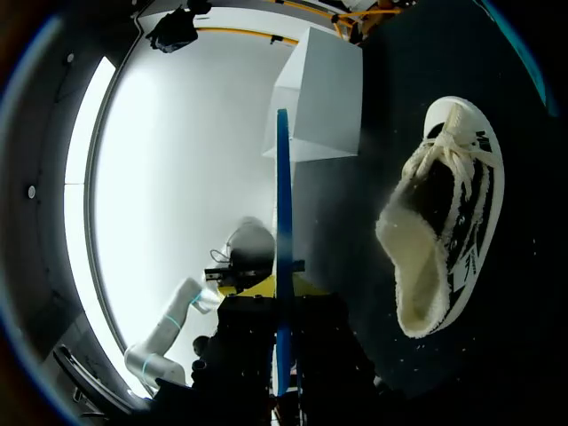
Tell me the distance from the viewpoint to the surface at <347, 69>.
About 30.4 centimeters.
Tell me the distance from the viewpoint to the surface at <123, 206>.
About 125.8 centimeters.
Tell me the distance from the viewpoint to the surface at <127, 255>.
About 120.7 centimeters.
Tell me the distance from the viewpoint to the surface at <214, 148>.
About 141.2 centimeters.
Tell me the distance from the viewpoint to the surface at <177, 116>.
About 127.6 centimeters.
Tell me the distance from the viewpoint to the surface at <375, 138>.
About 29.5 centimeters.
